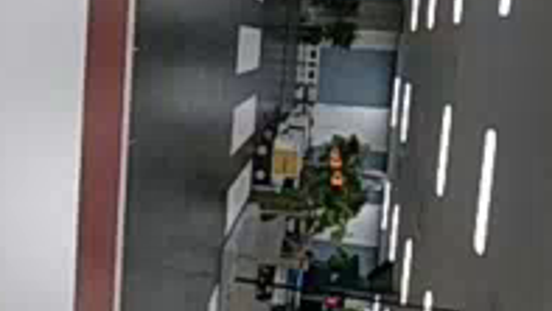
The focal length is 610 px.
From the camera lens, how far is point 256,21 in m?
7.810

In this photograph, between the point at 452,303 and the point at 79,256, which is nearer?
the point at 79,256

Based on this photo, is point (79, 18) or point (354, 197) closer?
point (79, 18)

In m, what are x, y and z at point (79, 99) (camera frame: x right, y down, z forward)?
(-0.203, -0.057, 0.607)

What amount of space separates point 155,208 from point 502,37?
4088 mm

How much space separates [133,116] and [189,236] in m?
2.014

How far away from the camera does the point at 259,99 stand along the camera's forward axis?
8.975 m

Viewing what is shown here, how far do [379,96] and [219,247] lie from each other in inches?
287.09

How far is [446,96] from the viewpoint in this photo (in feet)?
28.782

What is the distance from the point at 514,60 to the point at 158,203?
3.685 meters

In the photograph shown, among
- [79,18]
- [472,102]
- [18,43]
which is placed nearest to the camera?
[18,43]

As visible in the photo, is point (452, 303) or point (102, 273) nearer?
point (102, 273)

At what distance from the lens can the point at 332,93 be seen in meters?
13.188

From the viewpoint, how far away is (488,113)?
6624 mm

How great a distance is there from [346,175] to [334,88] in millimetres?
3847

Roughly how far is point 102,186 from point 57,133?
2466mm

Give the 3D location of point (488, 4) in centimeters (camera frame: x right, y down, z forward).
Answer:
(232.9, -168.8, 690.5)

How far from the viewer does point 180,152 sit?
4492 millimetres

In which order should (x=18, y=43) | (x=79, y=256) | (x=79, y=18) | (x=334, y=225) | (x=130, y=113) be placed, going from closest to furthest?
(x=18, y=43)
(x=79, y=18)
(x=79, y=256)
(x=130, y=113)
(x=334, y=225)

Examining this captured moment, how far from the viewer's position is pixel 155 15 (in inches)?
136.83

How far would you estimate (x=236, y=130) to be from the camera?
23.320 feet

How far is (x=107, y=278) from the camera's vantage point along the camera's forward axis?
3164 mm

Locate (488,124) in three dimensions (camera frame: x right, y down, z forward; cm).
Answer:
(216.9, -34.0, 660.0)
